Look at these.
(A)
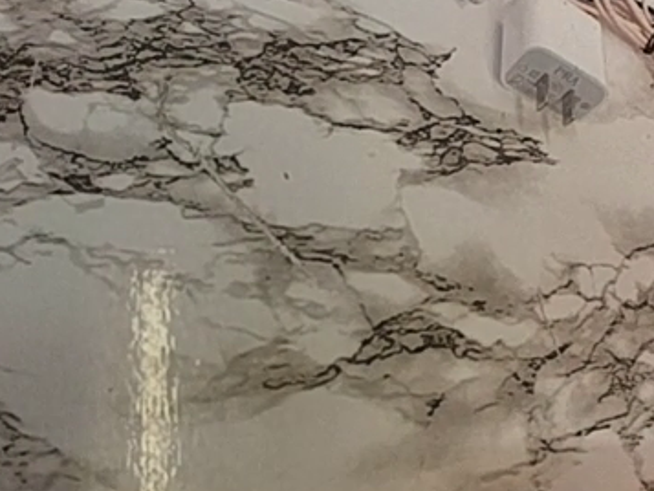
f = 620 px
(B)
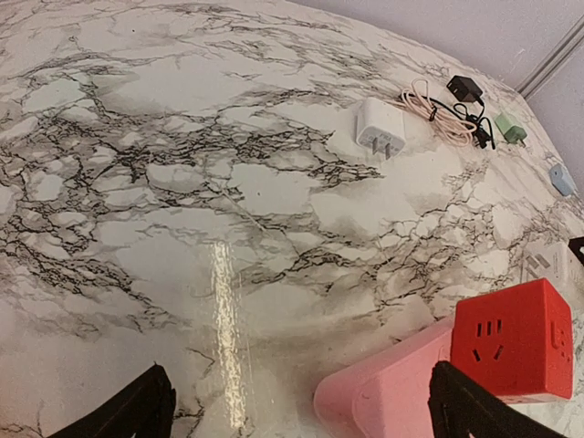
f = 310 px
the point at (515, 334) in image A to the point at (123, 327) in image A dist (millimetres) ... 116
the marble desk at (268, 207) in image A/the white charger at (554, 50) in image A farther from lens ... white charger
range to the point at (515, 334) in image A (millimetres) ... 185
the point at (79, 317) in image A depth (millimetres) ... 139
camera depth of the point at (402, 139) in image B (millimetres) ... 244
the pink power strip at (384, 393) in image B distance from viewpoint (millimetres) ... 121
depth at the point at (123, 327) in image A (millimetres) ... 142
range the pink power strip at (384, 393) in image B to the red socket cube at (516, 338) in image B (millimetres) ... 71
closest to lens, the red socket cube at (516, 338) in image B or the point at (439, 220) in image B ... red socket cube at (516, 338) in image B
